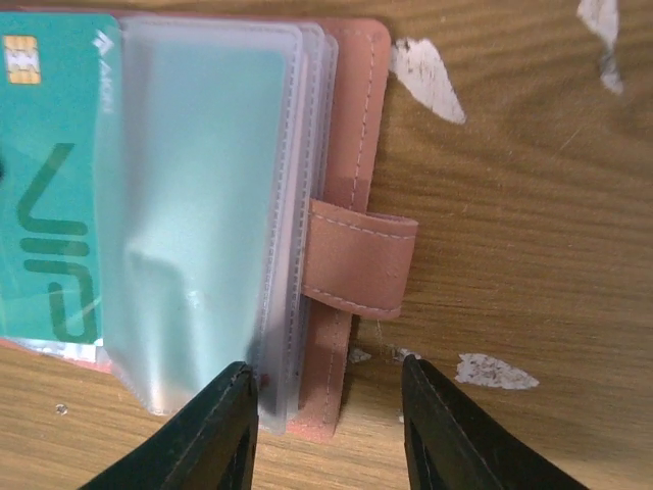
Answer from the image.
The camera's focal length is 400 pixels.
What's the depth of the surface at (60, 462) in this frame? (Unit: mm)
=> 146
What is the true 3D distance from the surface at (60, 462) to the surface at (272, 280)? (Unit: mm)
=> 126
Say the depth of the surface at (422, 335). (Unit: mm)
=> 98
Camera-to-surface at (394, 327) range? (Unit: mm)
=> 100
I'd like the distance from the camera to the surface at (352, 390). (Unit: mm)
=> 107
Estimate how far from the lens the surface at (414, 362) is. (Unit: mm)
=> 90
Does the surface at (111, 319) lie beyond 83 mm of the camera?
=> Yes.
